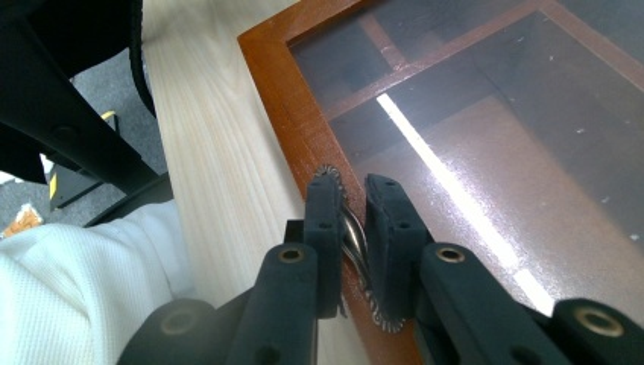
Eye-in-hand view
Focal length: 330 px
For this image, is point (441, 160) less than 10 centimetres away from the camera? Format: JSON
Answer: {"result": false}
